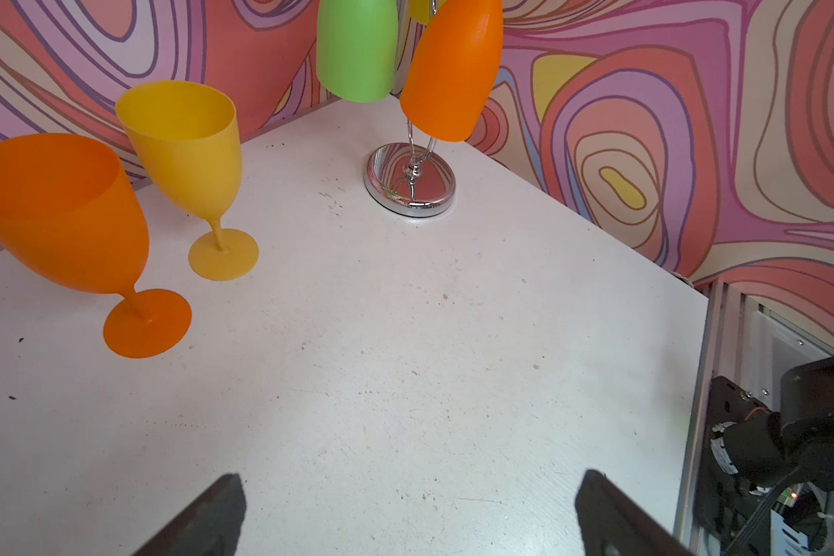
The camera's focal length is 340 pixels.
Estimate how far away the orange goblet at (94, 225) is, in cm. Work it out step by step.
True size ≈ 8.1 cm
Edges: (46, 278), (131, 186)
Size in the image = √((131 - 46)² + (278 - 186)²) = 125 px
Distance = focal length × true size / size in the image = 340 × 8.1 / 125 = 22.0 cm
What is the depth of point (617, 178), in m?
0.590
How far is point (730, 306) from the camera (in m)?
0.549
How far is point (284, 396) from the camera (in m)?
0.338
